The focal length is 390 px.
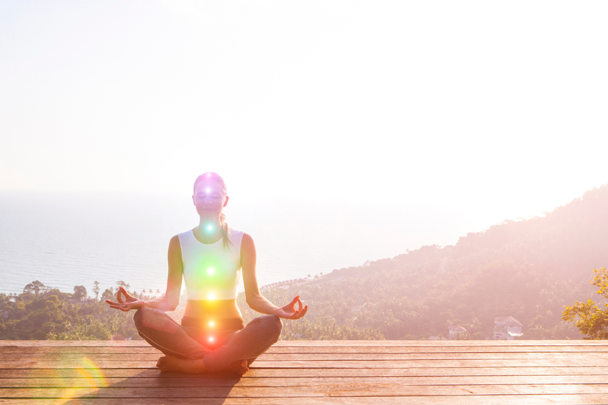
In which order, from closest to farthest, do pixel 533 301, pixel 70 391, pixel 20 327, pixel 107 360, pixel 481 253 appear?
1. pixel 70 391
2. pixel 107 360
3. pixel 20 327
4. pixel 533 301
5. pixel 481 253

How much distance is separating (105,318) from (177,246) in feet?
126

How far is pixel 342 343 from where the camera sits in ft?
14.2

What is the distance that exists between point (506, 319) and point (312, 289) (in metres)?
30.4

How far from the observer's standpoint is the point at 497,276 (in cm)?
5763

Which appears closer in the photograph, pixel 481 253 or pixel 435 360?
pixel 435 360

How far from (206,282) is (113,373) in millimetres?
1078

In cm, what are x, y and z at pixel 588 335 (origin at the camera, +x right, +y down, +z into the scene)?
(531, 249, 726)

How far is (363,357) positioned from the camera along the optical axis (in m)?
3.83

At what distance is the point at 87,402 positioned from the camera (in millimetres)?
2713

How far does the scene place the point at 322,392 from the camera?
296cm

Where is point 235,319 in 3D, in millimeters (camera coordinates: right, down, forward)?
(-580, 998, 3315)

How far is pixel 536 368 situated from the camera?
3.63m

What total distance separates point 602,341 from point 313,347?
3489mm

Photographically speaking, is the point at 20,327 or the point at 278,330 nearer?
the point at 278,330

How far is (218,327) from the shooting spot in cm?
328

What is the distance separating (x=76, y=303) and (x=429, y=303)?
145 feet

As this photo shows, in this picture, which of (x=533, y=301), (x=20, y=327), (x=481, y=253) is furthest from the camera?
(x=481, y=253)

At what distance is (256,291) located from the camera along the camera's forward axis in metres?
3.29

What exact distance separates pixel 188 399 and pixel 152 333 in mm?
547

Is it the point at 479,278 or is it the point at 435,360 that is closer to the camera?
the point at 435,360

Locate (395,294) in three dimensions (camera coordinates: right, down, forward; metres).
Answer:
(14.61, 14.84, 62.32)

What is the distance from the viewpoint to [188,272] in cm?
332
